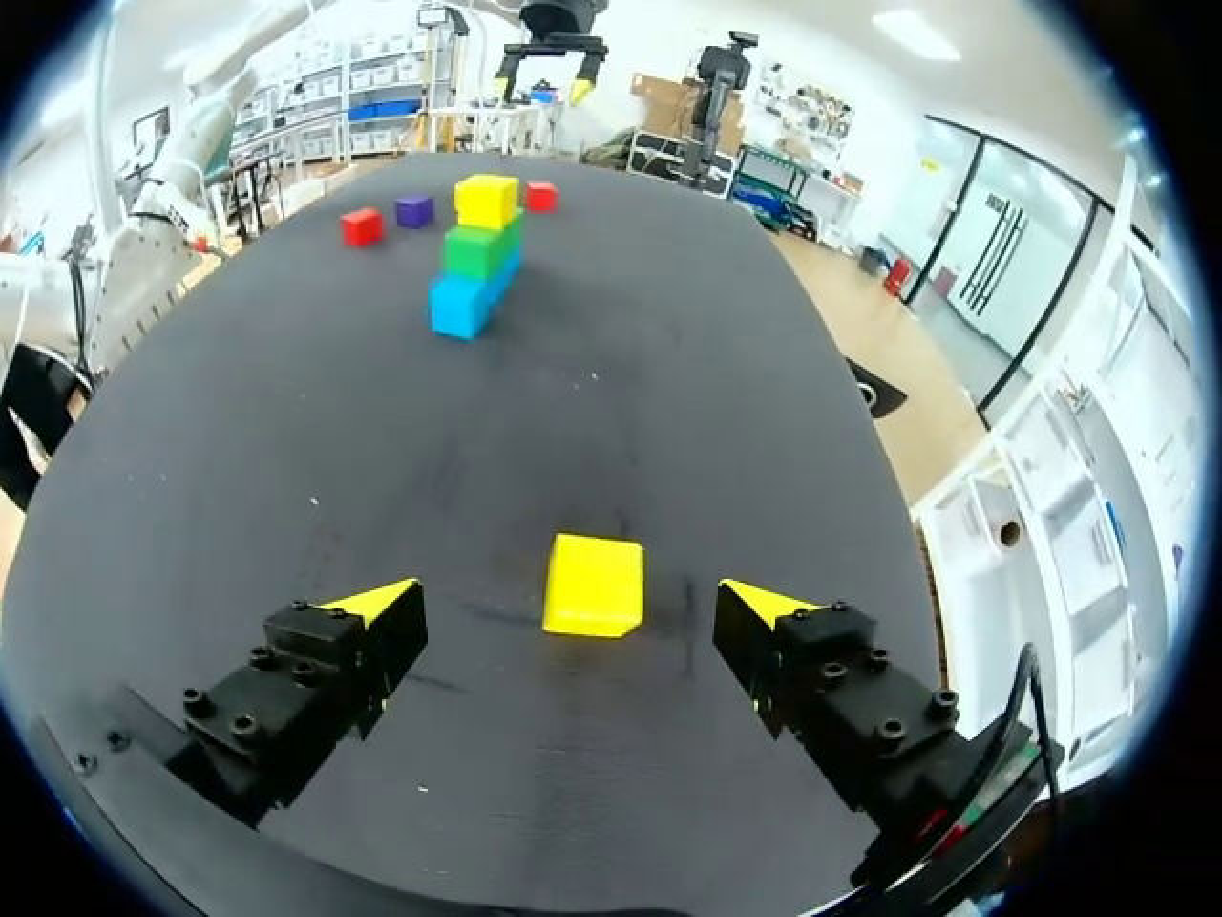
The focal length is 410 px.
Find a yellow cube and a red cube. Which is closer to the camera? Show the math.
Yellow cube: at (596, 574), depth ≈ 13.2 cm
Red cube: at (363, 224), depth ≈ 29.8 cm
Comparison: 13.2 < 29.8
Answer: yellow cube
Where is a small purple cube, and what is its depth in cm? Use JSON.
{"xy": [413, 211], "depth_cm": 33.4}
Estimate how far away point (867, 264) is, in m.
3.410
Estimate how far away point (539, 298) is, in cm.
28.8
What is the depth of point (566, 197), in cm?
46.3
